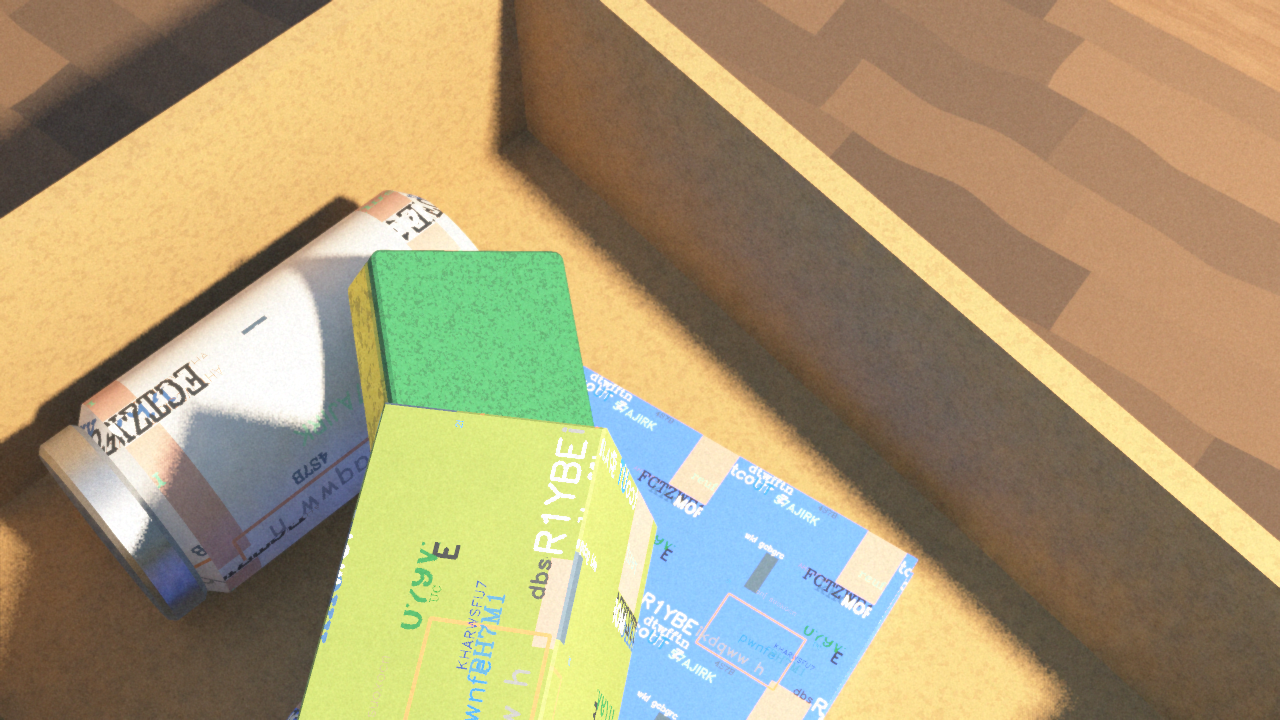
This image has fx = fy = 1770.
Prompt: i need the depth for the spot at pixel (908, 377)
(in cm) A rough figure will do.
Response: ~56 cm.

Prompt: how far away is the jar at pixel (239, 419) from the camera in this shot
(in cm) A rough figure will do.
Response: ~54 cm.

Prompt: is the spot at pixel (1166, 346) further away than 30 cm from cam
Response: Yep.

Prompt: Find the distance between the spot at pixel (474, 97) and the camera. (in cm) A rough figure will do.
Response: ~65 cm.

Prompt: How much is the distance from the spot at pixel (444, 223) to the jar at pixel (239, 419)? (in cm) A rough figure will do.
Response: ~9 cm.

Prompt: When you look at this photo, can you tell me which of the two, the spot at pixel (621, 584) or the spot at pixel (448, 199), is positioned farther away from the camera that took it?
Response: The spot at pixel (448, 199).

Prompt: what is distance of the spot at pixel (1075, 78) to the camera
(in cm) A rough figure will do.
Response: ~70 cm.

